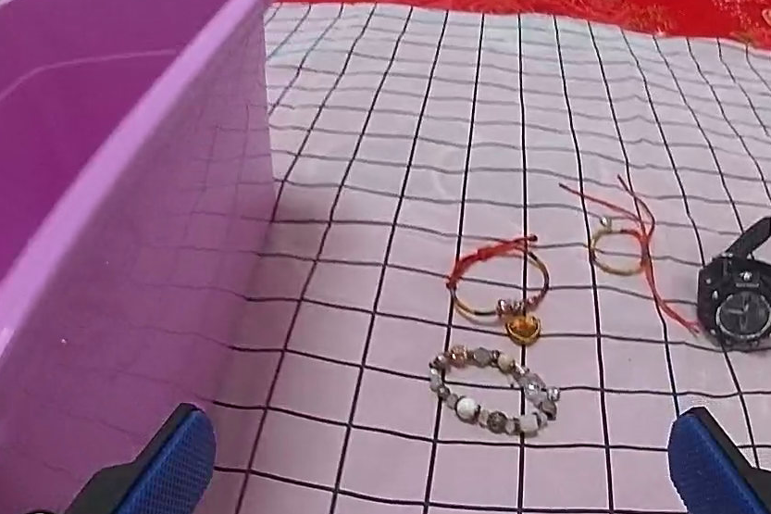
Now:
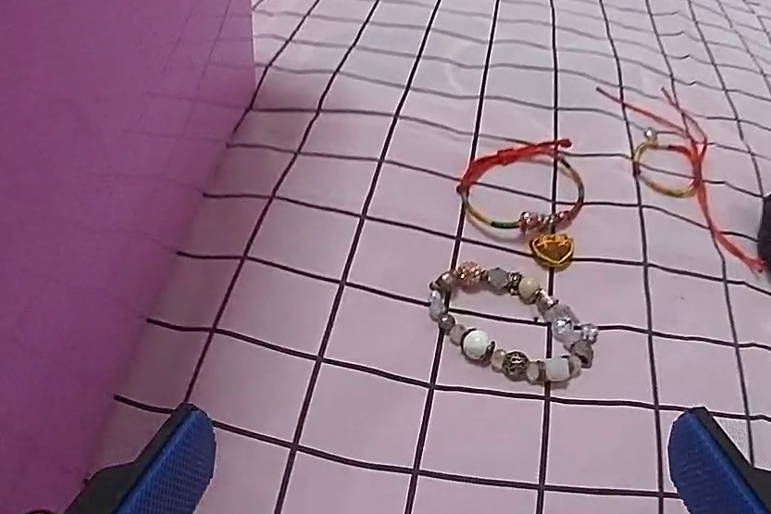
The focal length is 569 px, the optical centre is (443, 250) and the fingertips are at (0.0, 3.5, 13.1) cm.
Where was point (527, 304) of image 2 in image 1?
[505, 374]
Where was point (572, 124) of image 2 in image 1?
[539, 219]
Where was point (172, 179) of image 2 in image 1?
[220, 287]
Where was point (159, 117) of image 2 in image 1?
[204, 232]
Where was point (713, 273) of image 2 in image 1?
[656, 337]
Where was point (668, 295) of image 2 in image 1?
[618, 359]
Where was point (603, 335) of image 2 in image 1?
[565, 394]
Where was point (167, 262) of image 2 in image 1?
[224, 355]
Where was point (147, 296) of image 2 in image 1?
[211, 383]
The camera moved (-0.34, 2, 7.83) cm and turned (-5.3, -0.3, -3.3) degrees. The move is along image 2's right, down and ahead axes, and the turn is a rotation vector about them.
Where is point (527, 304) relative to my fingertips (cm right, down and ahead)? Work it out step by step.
In image 1: (505, 374)
Lens distortion: small
With the camera's turn undone = (505, 374) rotated by (5.3, 0.3, 3.3) degrees = (501, 323)
Parallax in x = 501 − 527 = -26 px
Pixels from centre = 501 − 443 = 58 px
Depth = (focal length × move right − pixels from centre × move ahead) ÷ parallax = (569 × (-0.34) − 58 × 7.83) ÷ (-26) = (-193.46 − 454.14) ÷ (-26) = -647.6 ÷ (-26) = 24.9 cm
Right of the camera = (x − centre x) × depth ÷ focal length = (527 − 443) × 24.9 ÷ 569 = 3.7 cm
Down from the camera = (y − centre y) × depth ÷ focal length = (304 − 250) × 24.9 ÷ 569 = 2.4 cm
Offset = (right, down, depth) − fingertips = (3.7, 2.4, 24.9) − (0.0, 3.5, 13.1) = (3.7, -1.1, 11.8) cm
Between the fingers? no
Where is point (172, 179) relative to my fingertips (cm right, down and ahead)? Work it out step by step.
In image 1: (220, 287)
Lens distortion: too large to triangulate
Depth ≈ 23.3 cm
Right of the camera ≈ -12.1 cm
Down from the camera ≈ -3.2 cm
Offset = (right, down, depth) − fingertips = (-12.1, -3.2, 23.3) − (0.0, 3.5, 13.1) = (-12.1, -6.7, 10.2) cm
Between the fingers? no
